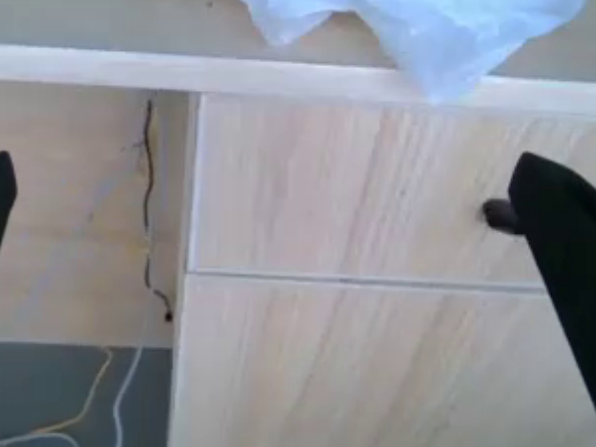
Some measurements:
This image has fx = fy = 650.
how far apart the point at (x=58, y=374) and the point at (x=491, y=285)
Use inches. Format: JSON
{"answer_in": 37.9}
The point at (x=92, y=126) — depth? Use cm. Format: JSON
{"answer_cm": 89.3}
